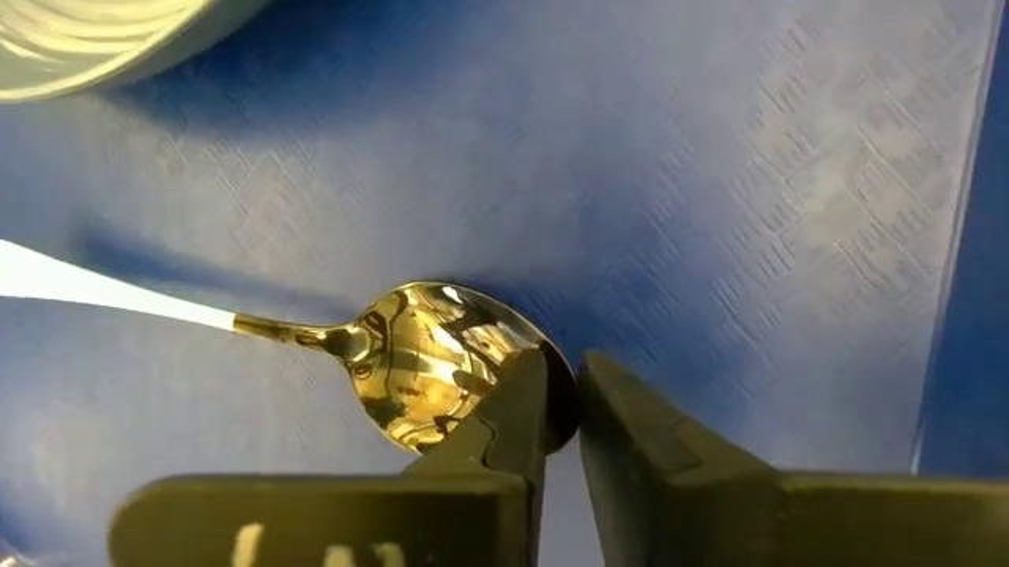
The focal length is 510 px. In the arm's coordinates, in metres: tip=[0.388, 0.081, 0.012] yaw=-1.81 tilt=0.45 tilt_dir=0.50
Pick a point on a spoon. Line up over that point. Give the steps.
Spoon: at (421, 352)
Where the gripper would land: (575, 359)
Error right in the image ≈ -0.030 m
Error up in the image ≈ 0.003 m
Image right, in the arm's axes = (cos(yaw), sin(yaw)) = (cos(-1.81), sin(-1.81)) = (-0.237, -0.972)
Image up, in the arm's axes = (-sin(yaw), cos(yaw)) = (0.972, -0.237)
Move = error right * image right + error up * image up = -0.030 * (-0.237, -0.972) + 0.003 * (0.972, -0.237) = (0.010, 0.028) m
Goal = tip + move = (0.388, 0.081) + (0.010, 0.028) = (0.398, 0.109) m
Distance to move = sqrt(0.010^2 + 0.028^2) = 0.030 m
Lined up already (within 0.02 m)? 0.030 >= 0.02, so no
